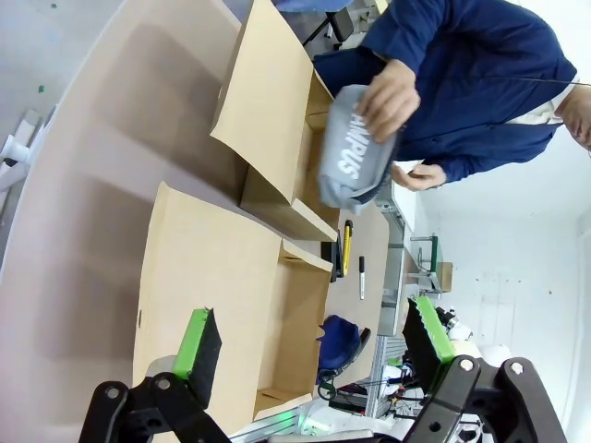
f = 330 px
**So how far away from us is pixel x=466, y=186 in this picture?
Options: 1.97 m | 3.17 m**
3.17 m

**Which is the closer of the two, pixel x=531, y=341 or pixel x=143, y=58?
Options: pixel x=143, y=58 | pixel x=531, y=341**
pixel x=143, y=58

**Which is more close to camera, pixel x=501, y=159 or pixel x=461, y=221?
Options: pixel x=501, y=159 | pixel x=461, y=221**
pixel x=501, y=159

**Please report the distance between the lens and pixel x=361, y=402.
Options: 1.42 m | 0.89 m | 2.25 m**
2.25 m

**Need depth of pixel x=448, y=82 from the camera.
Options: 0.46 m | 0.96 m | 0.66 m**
0.66 m

